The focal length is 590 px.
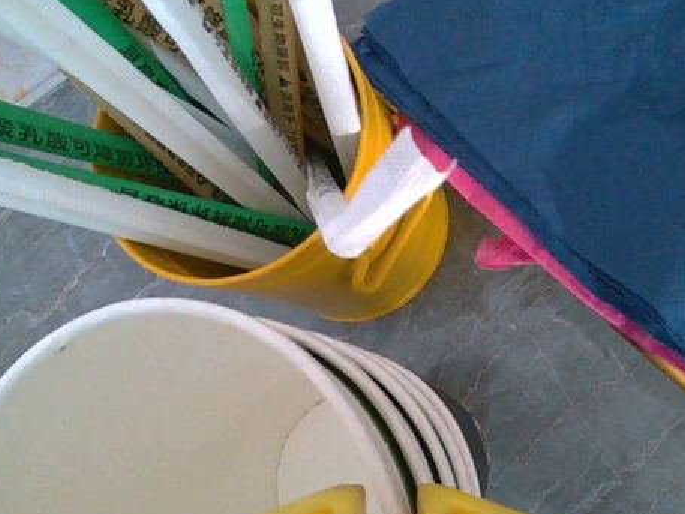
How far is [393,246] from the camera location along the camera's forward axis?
202 millimetres

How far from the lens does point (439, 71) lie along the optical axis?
0.616 feet

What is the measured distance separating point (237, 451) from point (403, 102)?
0.381 feet

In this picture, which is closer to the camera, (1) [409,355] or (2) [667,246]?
(2) [667,246]

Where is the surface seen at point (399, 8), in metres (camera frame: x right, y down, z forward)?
(0.019, -0.080, 0.194)

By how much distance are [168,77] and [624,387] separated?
7.94 inches

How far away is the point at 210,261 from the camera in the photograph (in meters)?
0.211

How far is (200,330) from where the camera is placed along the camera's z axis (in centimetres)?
11.4

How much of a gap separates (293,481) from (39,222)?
26.3 cm

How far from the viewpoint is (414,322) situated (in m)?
0.265

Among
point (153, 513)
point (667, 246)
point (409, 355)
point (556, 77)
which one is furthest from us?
point (409, 355)

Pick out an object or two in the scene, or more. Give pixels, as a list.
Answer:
- yellow holder (341, 267)

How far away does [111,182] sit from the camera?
0.593 ft

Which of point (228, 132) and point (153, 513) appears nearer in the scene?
point (153, 513)

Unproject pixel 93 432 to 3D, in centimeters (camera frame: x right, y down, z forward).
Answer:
(-5.3, 3.8, 12.7)

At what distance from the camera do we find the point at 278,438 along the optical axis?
17.0 centimetres

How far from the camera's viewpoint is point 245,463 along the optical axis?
0.164 metres

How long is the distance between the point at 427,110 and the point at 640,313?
0.298 ft
